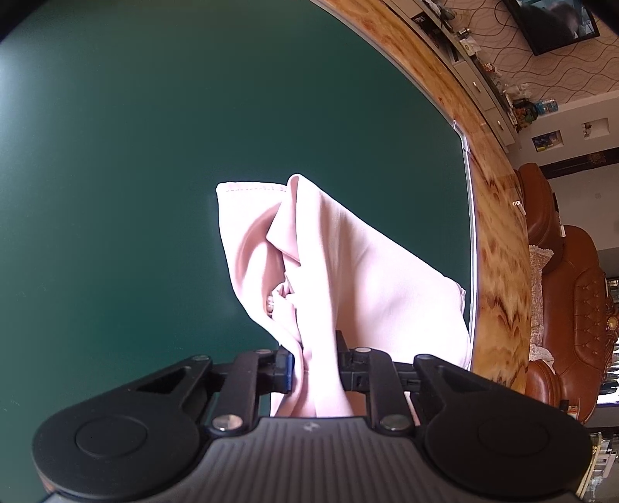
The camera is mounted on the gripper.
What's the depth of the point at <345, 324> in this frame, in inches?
It's about 6.9 in away.
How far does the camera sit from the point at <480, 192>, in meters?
Looks like 0.511 m.
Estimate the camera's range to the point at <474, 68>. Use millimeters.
About 1353 mm.
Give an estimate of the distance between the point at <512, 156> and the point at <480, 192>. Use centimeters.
approx 240.0 cm
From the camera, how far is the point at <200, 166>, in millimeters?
That's 159 mm.
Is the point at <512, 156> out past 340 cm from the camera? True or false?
false
